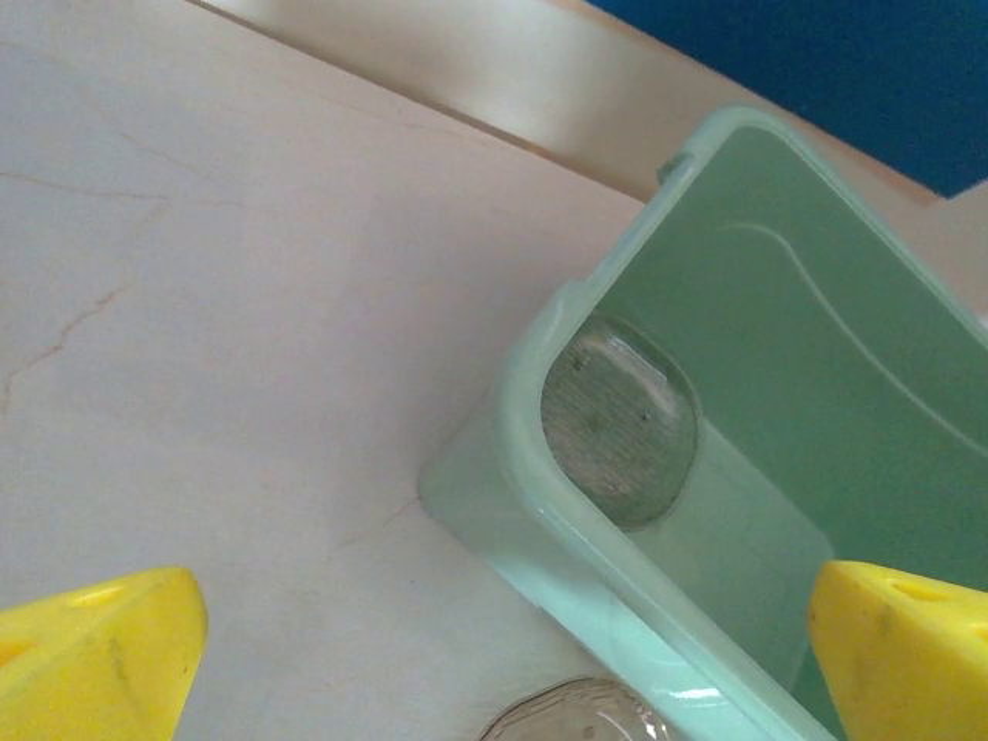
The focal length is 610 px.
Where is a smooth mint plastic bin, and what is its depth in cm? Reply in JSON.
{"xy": [835, 366], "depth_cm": 39.2}
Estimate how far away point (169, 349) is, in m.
0.342
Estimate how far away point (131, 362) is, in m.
0.332
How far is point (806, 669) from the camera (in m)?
0.439
